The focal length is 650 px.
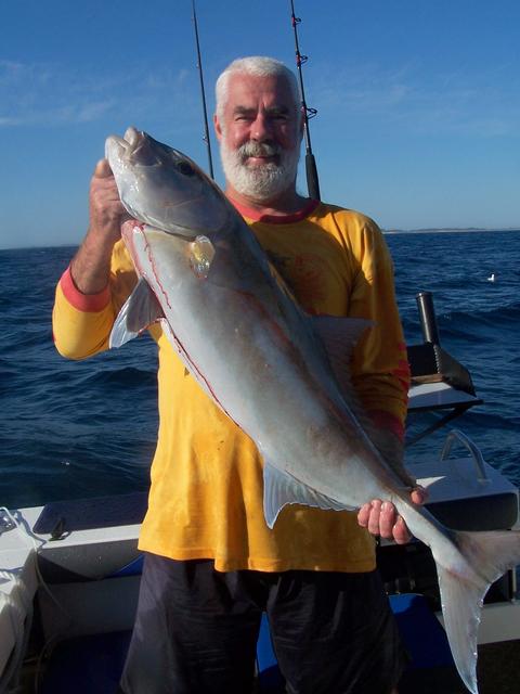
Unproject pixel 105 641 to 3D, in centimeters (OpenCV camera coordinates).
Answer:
(-84, 159, 354)

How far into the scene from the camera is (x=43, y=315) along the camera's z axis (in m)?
18.6

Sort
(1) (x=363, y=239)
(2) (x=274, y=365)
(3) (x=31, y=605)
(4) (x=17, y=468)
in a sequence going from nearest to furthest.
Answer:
1. (2) (x=274, y=365)
2. (1) (x=363, y=239)
3. (3) (x=31, y=605)
4. (4) (x=17, y=468)

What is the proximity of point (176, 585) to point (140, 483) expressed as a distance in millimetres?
4651

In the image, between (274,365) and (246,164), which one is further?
(246,164)

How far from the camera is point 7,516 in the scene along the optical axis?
3.62 metres

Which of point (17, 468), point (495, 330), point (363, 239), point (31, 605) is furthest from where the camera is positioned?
point (495, 330)

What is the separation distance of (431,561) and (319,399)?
7.44ft

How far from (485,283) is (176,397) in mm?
24537

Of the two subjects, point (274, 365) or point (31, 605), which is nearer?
point (274, 365)

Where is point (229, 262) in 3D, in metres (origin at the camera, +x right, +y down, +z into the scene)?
(-0.09, -0.26, 2.01)

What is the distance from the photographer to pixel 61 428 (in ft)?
27.5

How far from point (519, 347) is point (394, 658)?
1156 centimetres

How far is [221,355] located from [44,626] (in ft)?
7.92

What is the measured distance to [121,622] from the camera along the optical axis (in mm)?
3635

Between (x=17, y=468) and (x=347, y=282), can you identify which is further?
(x=17, y=468)

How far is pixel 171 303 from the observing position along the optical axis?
197 centimetres

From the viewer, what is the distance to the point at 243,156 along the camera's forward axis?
8.00ft

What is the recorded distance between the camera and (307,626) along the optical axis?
231cm

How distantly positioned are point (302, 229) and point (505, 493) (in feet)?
7.08

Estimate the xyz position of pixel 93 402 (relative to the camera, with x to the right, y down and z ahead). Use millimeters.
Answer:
(-2432, 816, 9562)

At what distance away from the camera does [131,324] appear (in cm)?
198

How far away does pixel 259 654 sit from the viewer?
10.7 ft
